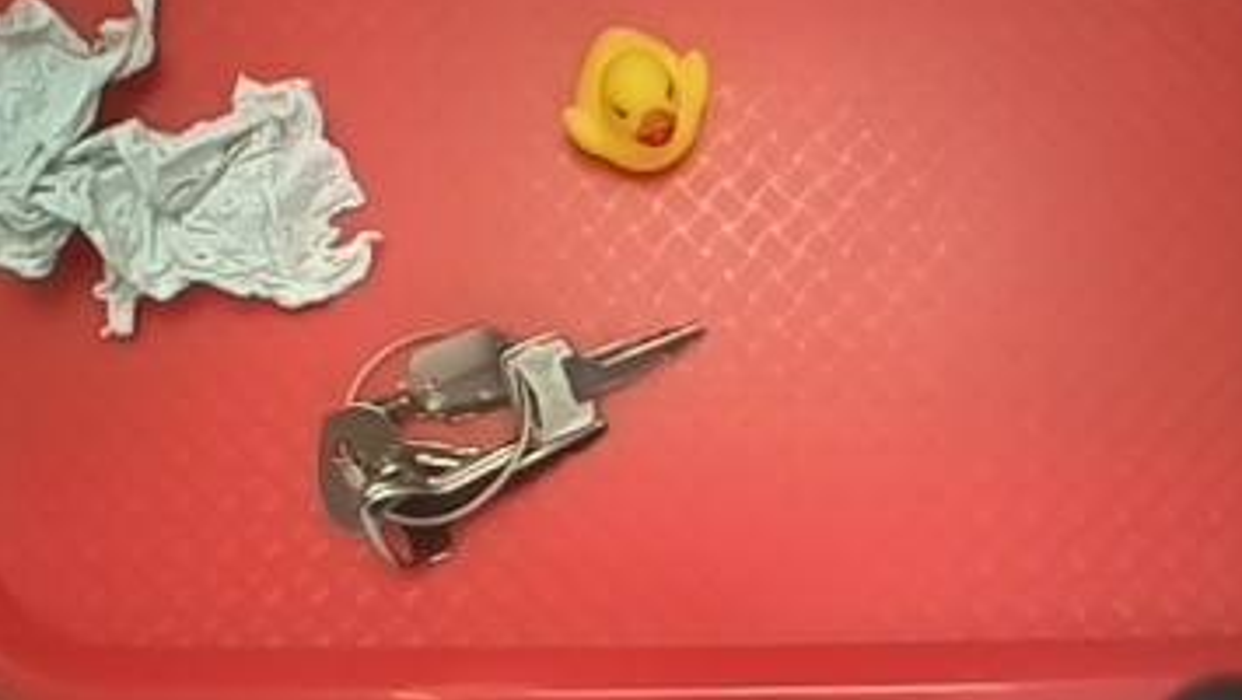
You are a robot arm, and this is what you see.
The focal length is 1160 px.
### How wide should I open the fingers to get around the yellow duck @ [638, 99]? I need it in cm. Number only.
3.1

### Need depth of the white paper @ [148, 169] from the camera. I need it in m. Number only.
0.260

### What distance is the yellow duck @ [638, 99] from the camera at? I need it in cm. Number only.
26.7

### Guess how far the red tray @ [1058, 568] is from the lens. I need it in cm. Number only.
28.5

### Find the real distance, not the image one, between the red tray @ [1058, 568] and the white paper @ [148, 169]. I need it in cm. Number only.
23.6

